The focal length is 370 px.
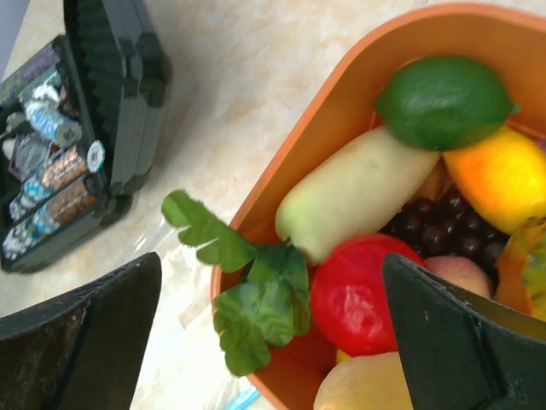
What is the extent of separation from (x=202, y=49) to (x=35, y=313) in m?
0.523

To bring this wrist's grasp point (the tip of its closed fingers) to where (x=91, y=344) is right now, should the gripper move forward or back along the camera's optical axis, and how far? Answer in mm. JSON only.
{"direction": "back", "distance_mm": 56}

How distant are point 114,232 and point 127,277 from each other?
0.449 metres

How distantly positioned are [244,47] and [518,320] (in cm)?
50.3

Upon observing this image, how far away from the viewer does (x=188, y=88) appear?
534 millimetres

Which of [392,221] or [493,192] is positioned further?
[392,221]

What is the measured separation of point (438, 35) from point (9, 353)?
0.272m

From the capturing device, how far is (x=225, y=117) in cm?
49.5

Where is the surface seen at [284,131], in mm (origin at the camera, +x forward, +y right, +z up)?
(454, 14, 90)

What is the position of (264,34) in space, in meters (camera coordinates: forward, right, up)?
(0.502, -0.011, 0.231)

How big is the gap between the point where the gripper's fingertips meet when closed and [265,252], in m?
0.102

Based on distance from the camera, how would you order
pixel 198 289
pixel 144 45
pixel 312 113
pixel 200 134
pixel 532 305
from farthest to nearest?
pixel 200 134
pixel 198 289
pixel 144 45
pixel 312 113
pixel 532 305

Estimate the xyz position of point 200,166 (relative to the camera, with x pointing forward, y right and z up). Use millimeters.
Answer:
(492, -95, 50)

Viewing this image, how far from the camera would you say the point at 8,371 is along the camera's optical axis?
6.4 cm

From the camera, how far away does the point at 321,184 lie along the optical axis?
0.835ft

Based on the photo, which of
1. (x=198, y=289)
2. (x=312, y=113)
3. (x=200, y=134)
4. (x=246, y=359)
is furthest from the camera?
(x=200, y=134)

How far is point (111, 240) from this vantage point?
524mm

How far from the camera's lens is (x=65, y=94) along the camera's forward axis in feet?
1.803

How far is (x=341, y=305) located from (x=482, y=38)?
7.47 inches

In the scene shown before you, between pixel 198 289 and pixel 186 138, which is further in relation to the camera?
pixel 186 138

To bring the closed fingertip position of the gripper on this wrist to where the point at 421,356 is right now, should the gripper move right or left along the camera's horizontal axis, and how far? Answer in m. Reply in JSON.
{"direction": "right", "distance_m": 0.045}

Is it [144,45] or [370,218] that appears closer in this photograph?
[370,218]

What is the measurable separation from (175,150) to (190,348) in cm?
26.1

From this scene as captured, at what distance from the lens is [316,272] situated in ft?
0.775

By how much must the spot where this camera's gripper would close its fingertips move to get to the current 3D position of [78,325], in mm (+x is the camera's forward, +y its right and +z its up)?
(-62, -45, -7)

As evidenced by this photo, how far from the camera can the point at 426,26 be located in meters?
0.237

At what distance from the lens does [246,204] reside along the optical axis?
255 millimetres
